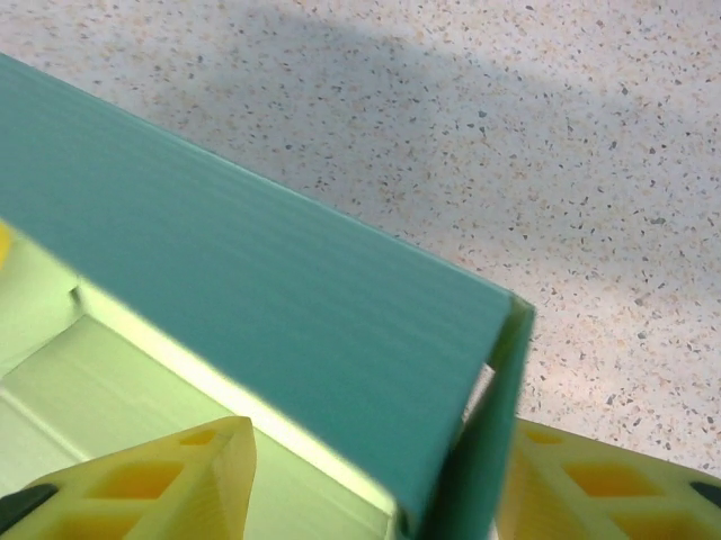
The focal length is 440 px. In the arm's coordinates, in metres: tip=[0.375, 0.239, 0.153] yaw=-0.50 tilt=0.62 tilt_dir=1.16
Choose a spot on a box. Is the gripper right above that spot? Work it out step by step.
Box: at (116, 286)
Where the gripper would land: (385, 381)
Gap right in the image ≈ -0.036 m
Gap up in the image ≈ 0.028 m
Image right, in the arm's axes = (cos(yaw), sin(yaw)) = (cos(-0.50), sin(-0.50)) = (0.878, -0.479)
Image up, in the arm's axes = (-sin(yaw), cos(yaw)) = (0.479, 0.878)
Move = gap right * image right + gap up * image up = -0.036 * (0.878, -0.479) + 0.028 * (0.479, 0.878) = (-0.018, 0.042) m
Target = tip + move = (0.375, 0.239) + (-0.018, 0.042) = (0.357, 0.281) m
Distance to move = sqrt((-0.018)^2 + 0.042^2) = 0.046 m
Lined up (within 0.02 m)? 0.046 >= 0.02, so no
